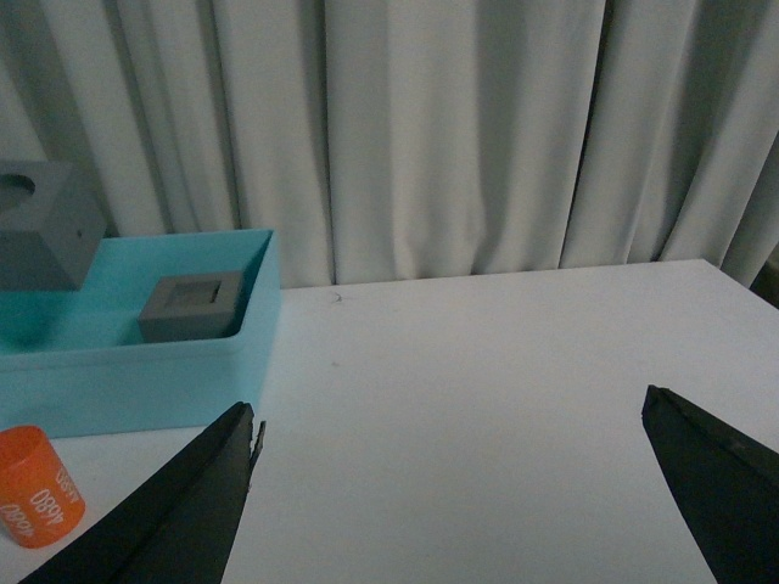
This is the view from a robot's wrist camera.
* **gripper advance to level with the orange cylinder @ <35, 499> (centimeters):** 14.6
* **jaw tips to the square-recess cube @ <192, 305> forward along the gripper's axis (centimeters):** 34.1
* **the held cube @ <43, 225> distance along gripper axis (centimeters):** 24.5
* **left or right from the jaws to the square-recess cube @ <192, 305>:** left
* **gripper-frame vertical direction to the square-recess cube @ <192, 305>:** down
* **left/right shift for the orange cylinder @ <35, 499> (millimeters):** left by 259
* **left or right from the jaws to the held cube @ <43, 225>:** left
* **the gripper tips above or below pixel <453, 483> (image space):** above
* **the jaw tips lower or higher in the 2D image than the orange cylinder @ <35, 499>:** higher
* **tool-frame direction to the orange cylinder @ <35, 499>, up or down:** down
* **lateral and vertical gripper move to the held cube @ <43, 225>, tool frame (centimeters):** left by 25.6, down by 5.7
